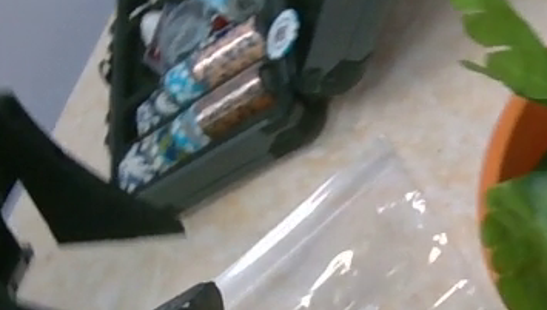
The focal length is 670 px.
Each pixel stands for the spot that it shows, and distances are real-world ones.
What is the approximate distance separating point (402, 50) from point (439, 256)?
0.602 feet

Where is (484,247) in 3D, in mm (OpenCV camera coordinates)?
(74, 33, 225)

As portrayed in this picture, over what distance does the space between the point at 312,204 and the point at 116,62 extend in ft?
0.93

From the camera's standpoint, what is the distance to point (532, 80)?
19.6 cm

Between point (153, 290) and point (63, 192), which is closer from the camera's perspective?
point (63, 192)

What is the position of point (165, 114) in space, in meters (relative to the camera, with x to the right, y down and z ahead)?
(-0.091, -0.034, 0.622)

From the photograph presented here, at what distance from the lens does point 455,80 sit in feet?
1.60

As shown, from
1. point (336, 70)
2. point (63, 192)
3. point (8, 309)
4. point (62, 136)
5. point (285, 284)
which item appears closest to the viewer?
point (8, 309)

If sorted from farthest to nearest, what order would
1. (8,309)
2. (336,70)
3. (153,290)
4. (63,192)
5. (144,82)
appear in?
(144,82), (153,290), (336,70), (63,192), (8,309)

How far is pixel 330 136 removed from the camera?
55.3 cm

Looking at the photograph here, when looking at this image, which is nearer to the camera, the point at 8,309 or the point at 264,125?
the point at 8,309

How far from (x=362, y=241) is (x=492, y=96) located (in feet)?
0.46

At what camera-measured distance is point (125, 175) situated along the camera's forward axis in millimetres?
618

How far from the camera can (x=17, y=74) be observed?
0.89 m

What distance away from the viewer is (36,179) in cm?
39.8

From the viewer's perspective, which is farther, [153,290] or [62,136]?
[62,136]

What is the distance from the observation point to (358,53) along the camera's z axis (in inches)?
18.60

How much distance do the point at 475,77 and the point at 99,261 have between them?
16.43 inches

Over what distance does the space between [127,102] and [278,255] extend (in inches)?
9.13

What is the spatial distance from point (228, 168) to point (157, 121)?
0.301 ft

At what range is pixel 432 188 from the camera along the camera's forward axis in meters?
0.46

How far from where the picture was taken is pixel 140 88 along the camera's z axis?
2.197 feet

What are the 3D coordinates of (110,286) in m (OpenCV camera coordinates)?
(-0.151, 0.126, 0.670)
